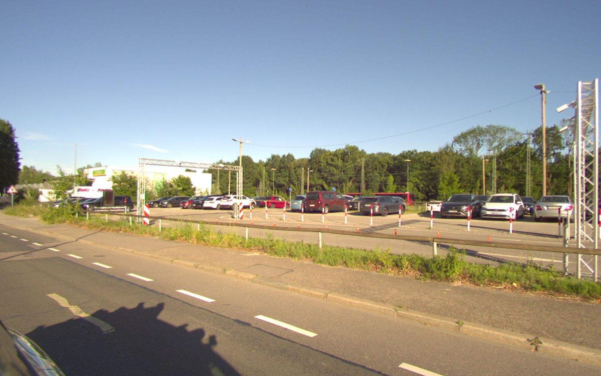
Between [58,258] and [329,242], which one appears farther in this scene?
[329,242]

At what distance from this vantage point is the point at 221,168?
2171 centimetres

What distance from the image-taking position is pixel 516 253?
8.43 m

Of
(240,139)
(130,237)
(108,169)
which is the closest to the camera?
(130,237)

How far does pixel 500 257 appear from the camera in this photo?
808 centimetres

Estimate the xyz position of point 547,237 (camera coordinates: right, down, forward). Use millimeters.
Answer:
(8618, 1675, 11579)

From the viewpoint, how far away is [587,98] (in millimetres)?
7087

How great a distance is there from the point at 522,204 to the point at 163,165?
21.3m

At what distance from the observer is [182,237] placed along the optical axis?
12781 millimetres

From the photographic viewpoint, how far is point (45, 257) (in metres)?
9.01

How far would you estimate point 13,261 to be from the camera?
332 inches

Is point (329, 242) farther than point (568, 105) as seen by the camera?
Yes

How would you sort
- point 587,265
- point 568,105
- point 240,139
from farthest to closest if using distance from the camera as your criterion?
point 240,139 → point 568,105 → point 587,265

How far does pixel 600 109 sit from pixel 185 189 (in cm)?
5881

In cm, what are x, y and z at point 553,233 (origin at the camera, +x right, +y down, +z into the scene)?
(972, 169, 1278)

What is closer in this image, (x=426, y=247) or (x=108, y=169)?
(x=426, y=247)

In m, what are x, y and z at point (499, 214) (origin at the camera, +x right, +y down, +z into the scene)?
(11.23, 1.44, 18.79)

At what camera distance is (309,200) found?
89.9ft

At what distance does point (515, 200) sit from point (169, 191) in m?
51.1

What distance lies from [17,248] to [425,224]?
54.6ft

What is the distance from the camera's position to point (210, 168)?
20.9m

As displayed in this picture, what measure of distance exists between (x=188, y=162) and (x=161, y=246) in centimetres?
938

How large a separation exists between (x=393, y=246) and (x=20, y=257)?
33.5ft
